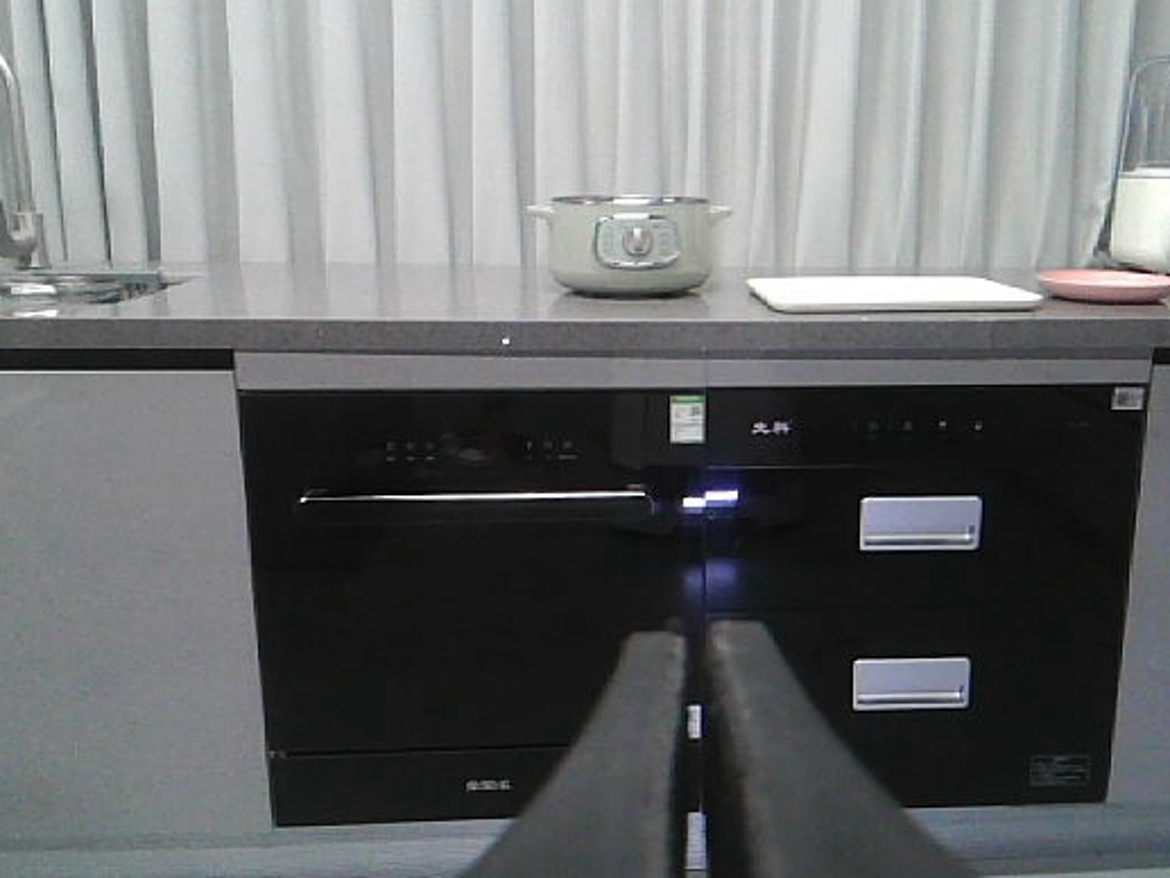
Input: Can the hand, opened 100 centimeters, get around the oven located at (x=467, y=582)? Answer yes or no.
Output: yes
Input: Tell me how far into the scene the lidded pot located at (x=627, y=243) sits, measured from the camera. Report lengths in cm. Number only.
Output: 152.4
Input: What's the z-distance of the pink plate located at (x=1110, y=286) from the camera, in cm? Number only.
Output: 154.7
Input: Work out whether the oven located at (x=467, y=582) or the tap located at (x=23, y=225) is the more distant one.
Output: tap
